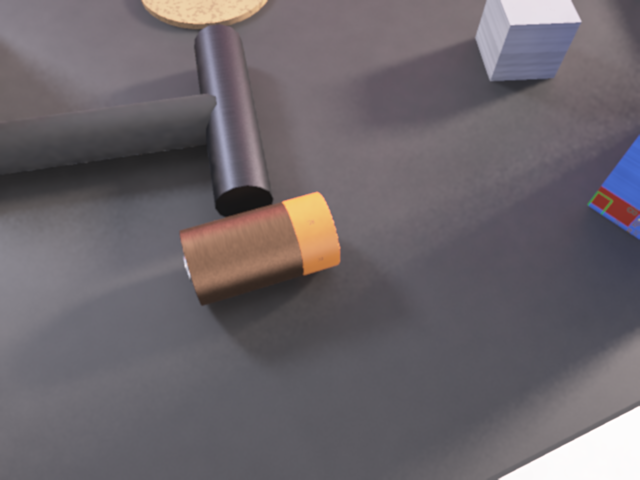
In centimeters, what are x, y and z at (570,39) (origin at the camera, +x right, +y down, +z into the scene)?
(13.3, -10.7, 29.2)

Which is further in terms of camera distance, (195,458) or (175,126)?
(175,126)

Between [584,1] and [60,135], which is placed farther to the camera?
[584,1]

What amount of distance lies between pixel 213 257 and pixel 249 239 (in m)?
0.016

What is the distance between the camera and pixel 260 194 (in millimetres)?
247

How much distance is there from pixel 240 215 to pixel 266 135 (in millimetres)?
77

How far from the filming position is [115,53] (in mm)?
321

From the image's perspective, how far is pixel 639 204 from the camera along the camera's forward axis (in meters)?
0.246

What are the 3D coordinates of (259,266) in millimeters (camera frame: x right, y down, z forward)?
(-24, 11, 220)

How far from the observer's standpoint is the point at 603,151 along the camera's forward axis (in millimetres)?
287

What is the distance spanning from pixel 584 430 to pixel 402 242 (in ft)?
0.349

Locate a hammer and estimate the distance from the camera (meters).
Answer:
(163, 129), 0.264 meters

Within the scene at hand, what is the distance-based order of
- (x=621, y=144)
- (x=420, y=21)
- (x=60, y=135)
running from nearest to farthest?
1. (x=60, y=135)
2. (x=621, y=144)
3. (x=420, y=21)

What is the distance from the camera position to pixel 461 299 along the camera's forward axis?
242 millimetres

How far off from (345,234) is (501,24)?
0.475 ft

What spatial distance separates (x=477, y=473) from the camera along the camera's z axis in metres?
0.205

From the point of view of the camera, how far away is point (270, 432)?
0.211m

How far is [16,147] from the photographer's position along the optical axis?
255 millimetres
